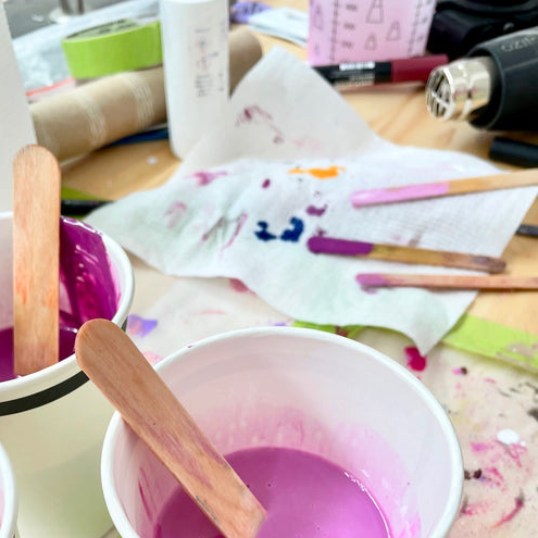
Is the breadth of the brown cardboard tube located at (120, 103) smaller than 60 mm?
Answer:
Yes
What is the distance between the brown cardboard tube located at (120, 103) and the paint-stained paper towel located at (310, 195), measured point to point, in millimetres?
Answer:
159 mm
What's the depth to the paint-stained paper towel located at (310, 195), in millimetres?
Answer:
686 mm
